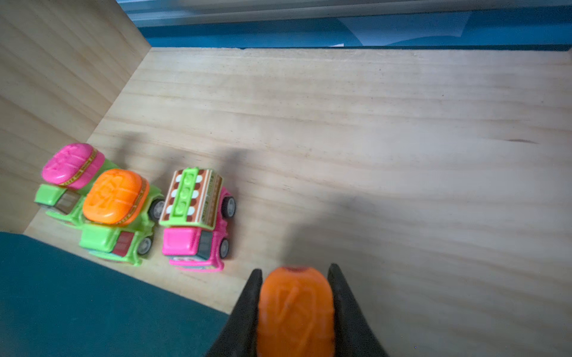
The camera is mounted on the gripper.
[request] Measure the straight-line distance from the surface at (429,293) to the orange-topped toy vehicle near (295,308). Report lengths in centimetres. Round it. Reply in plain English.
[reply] The surface at (429,293) and the orange-topped toy vehicle near (295,308) are 8 centimetres apart.
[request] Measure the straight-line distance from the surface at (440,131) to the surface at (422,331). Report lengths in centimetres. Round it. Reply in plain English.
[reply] The surface at (440,131) and the surface at (422,331) are 11 centimetres apart.
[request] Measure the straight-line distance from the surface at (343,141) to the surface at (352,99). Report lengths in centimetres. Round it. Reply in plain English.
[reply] The surface at (343,141) and the surface at (352,99) are 4 centimetres apart.
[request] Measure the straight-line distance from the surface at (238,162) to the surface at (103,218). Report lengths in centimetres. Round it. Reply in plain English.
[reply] The surface at (238,162) and the surface at (103,218) are 8 centimetres apart.
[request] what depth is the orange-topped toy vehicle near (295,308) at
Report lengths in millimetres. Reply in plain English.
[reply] The orange-topped toy vehicle near (295,308) is at a depth of 64 millimetres.
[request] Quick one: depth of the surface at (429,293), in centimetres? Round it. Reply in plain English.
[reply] The distance between the lens and the surface at (429,293) is 10 centimetres.
